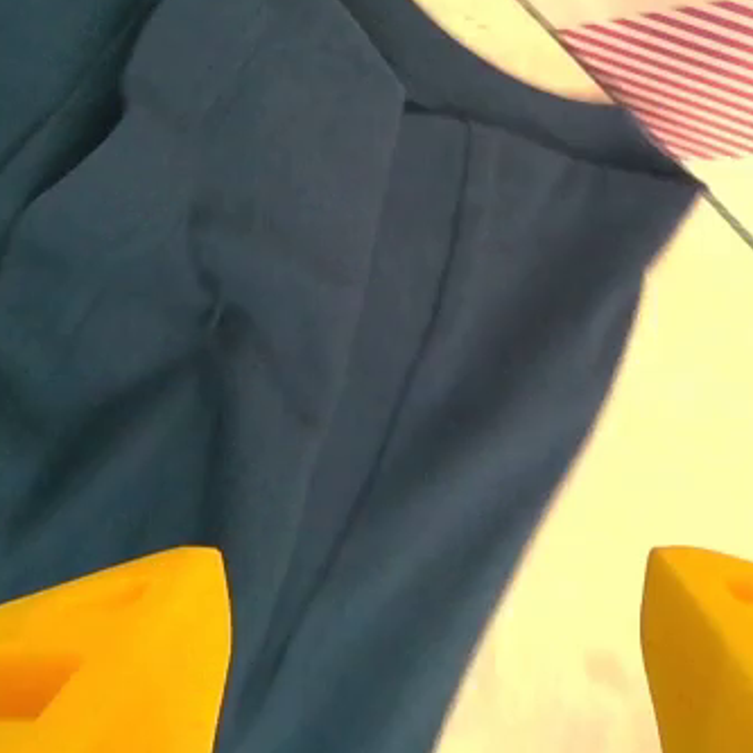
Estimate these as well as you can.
How far are the gripper fingertips from the navy cloth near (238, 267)?

about 0.139 meters

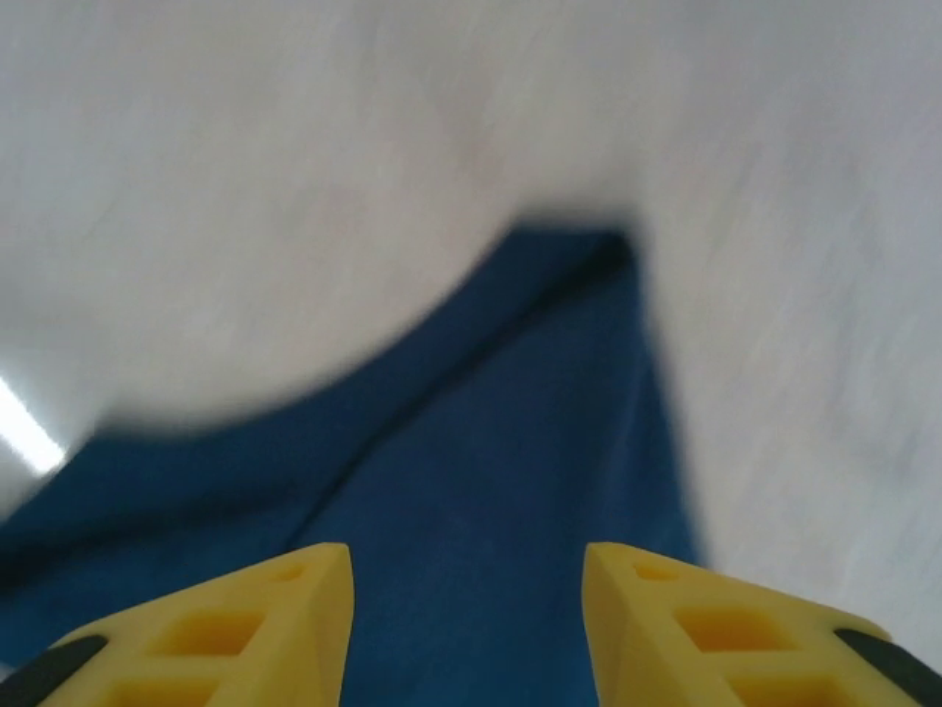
How far are the gripper fingertips from the navy cloth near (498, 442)?

about 0.107 meters

